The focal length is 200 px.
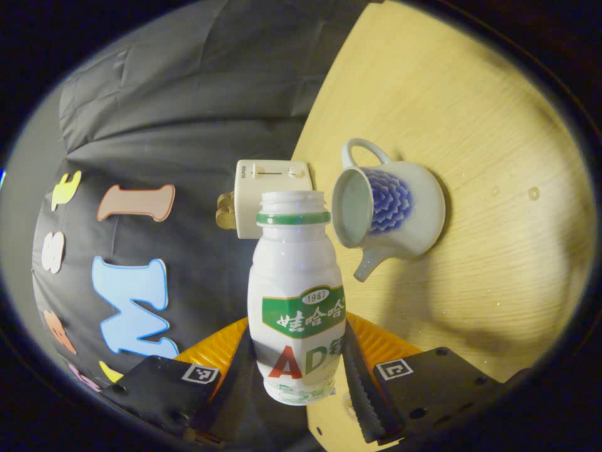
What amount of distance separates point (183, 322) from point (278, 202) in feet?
1.804

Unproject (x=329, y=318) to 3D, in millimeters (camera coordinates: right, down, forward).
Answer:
(15, 54, 93)

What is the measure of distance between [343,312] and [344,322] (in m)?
0.011

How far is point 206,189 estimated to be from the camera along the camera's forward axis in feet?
1.990

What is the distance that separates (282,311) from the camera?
0.278 ft

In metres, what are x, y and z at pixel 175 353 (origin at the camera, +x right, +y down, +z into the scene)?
(-0.349, 0.409, 0.368)

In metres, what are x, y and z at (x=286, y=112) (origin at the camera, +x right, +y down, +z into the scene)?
(-0.048, -0.474, 0.624)

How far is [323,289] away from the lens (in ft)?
0.294

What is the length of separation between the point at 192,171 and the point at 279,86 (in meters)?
0.459

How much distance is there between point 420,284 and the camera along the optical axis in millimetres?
149

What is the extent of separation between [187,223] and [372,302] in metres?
0.559

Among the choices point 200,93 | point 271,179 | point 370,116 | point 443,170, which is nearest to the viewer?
point 443,170

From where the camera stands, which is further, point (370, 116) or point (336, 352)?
point (370, 116)

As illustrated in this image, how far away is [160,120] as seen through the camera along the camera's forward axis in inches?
21.48

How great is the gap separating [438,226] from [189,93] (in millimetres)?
821

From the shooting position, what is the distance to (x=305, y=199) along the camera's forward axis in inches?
3.72

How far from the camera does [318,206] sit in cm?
9.8

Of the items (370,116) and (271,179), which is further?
(271,179)

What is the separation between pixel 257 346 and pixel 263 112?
740mm

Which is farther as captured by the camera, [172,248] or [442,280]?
[172,248]

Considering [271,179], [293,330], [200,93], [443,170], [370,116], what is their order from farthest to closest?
[200,93] > [271,179] > [370,116] > [443,170] > [293,330]

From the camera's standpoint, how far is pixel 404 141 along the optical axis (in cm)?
16.2

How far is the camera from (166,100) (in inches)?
18.89
